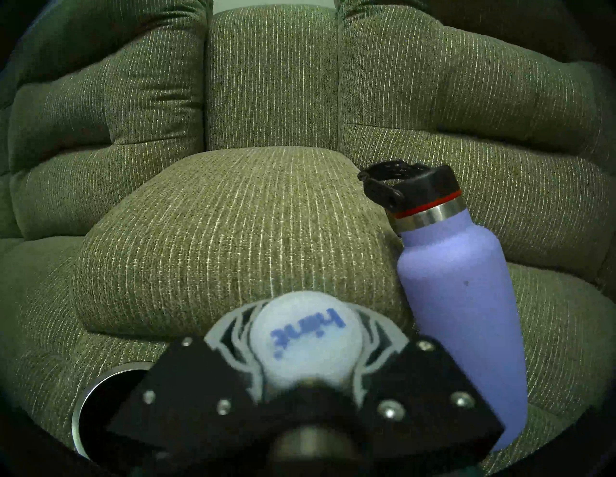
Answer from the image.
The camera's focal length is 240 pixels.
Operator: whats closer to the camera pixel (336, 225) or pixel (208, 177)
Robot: pixel (336, 225)
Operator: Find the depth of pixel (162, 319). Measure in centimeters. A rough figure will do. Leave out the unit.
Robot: 17
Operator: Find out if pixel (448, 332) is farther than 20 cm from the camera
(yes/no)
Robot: no
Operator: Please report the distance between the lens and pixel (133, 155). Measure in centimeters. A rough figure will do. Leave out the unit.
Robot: 40
